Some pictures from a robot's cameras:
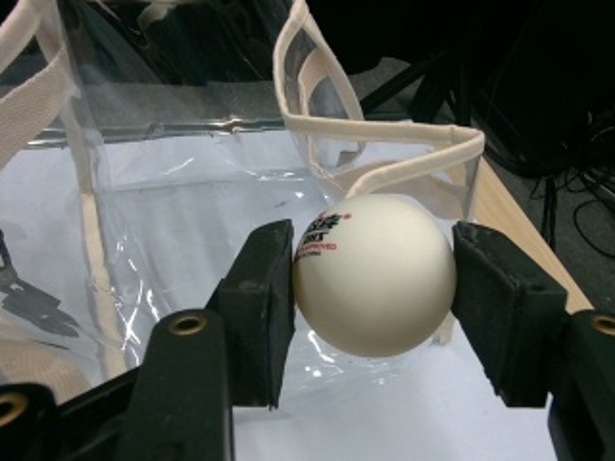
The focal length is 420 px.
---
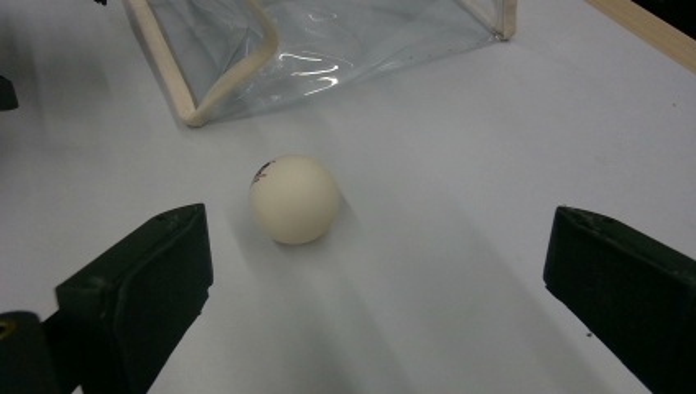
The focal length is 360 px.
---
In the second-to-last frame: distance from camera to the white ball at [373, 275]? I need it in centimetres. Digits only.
8.4

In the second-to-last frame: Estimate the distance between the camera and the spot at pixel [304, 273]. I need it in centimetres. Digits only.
9.2

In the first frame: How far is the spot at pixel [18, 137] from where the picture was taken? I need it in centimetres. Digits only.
20.2

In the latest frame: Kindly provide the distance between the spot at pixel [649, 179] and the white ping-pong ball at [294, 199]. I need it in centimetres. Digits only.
21.1

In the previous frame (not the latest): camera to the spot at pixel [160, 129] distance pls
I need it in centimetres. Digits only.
39.8

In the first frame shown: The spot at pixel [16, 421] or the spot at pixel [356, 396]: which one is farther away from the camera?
spot at pixel [356, 396]

